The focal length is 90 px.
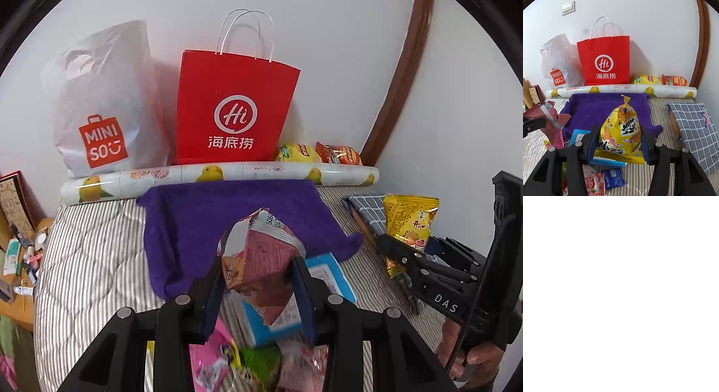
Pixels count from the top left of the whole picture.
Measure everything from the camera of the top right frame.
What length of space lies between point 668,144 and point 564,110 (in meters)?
0.409

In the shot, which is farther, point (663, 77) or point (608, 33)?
point (663, 77)

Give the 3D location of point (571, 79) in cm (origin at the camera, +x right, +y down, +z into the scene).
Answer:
(-24.9, -9.6, 41.9)

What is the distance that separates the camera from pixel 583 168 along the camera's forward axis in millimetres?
174

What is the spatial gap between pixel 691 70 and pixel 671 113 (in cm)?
40.5

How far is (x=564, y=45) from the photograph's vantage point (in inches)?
12.69

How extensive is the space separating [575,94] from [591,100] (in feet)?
0.298

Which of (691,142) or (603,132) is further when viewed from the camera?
(691,142)

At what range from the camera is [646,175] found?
0.179 m

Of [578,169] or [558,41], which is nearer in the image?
[578,169]

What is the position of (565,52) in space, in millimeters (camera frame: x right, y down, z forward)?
(-254, -214, 336)

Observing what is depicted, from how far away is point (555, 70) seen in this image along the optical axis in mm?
368

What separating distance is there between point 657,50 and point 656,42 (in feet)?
0.155

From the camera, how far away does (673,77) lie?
18.68 inches

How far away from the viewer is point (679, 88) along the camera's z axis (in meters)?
0.398

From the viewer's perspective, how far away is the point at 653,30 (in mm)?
371

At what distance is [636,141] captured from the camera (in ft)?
0.287

